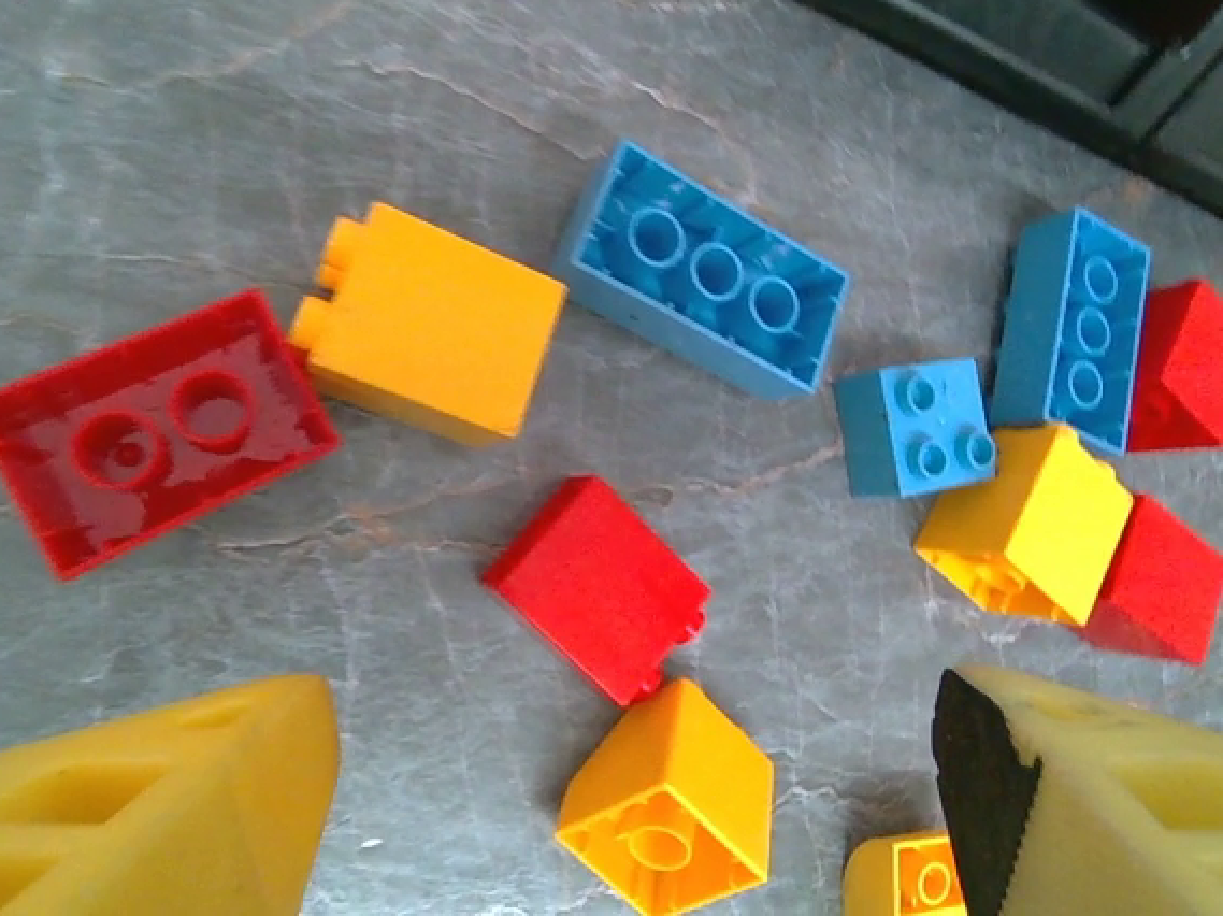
Grasp planning: width of the red lego near column 136, row 437? Tell me briefly.
Somewhere near 32 millimeters.
Grasp planning: width of the large orange-yellow block near column 1024, row 540? Answer in a sentence.
I'd estimate 51 millimeters.
